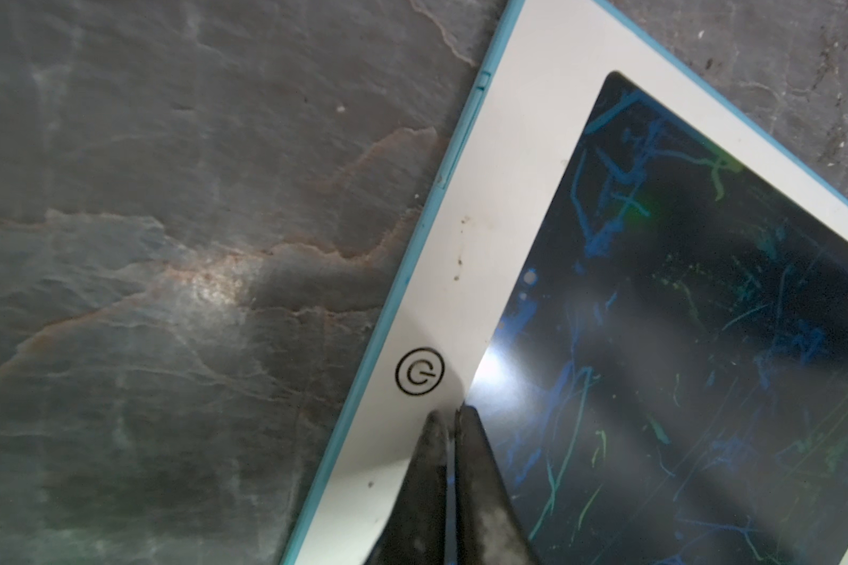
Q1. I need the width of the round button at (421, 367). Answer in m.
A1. Roughly 0.013 metres.

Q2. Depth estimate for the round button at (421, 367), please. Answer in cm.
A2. Roughly 9.0 centimetres.

